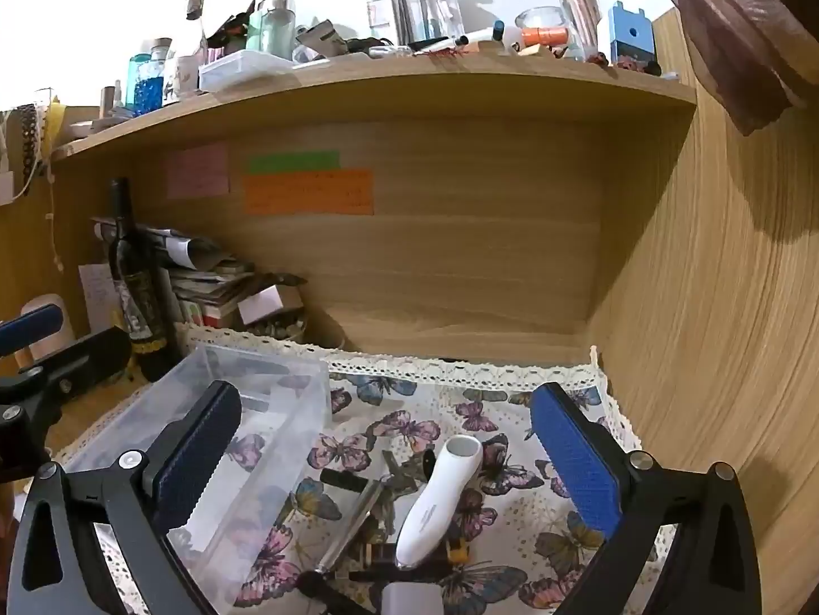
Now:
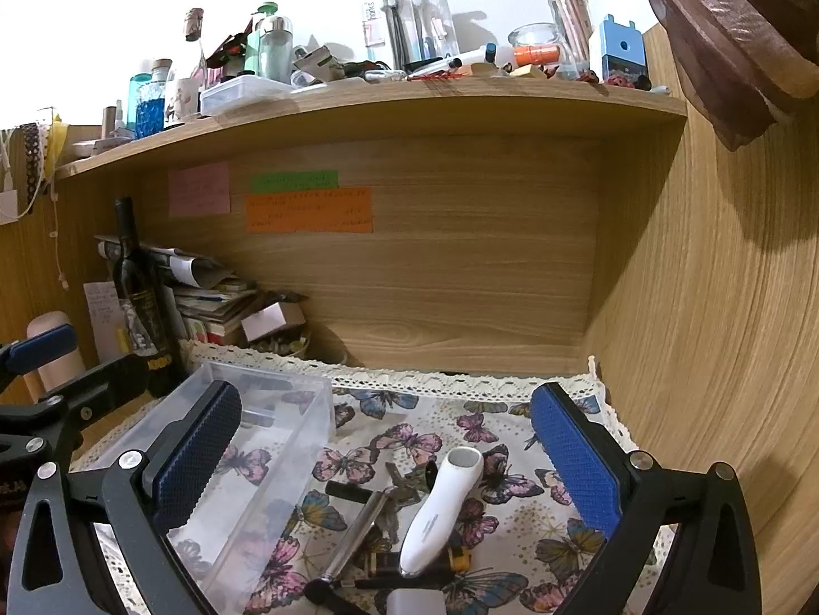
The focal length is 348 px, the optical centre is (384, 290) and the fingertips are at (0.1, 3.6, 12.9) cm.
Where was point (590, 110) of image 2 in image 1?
[599, 93]
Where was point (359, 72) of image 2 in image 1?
[362, 48]
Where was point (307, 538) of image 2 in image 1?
[301, 527]
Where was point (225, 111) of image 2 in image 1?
[224, 87]
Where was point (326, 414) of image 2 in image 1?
[322, 400]
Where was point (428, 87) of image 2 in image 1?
[433, 62]
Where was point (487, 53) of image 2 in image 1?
[495, 31]
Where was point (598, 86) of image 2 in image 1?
[608, 68]
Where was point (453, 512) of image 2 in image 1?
[451, 502]
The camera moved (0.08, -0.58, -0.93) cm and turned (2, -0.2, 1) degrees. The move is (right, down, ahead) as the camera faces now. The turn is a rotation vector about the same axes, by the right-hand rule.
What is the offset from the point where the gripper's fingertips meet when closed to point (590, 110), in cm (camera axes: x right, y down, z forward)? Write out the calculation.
Match in image 1: (599, 93)
Lens distortion: too large to triangulate
Depth: about 21.8 cm
Right of the camera: about 16.7 cm
Down from the camera: about -14.6 cm
Offset = (right, down, depth) - fingertips = (16.7, -14.6, 21.8) - (0.1, 3.6, 12.9) = (16.6, -18.2, 8.9) cm
Between the fingers? no
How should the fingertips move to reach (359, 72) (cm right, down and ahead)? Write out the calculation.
Match in image 1: (362, 48)
Lens distortion: too large to triangulate
Depth: about 24.4 cm
Right of the camera: about -2.0 cm
Down from the camera: about -17.7 cm
Offset = (right, down, depth) - fingertips = (-2.0, -17.7, 24.4) - (0.1, 3.6, 12.9) = (-2.1, -21.3, 11.5) cm
Between the fingers? no
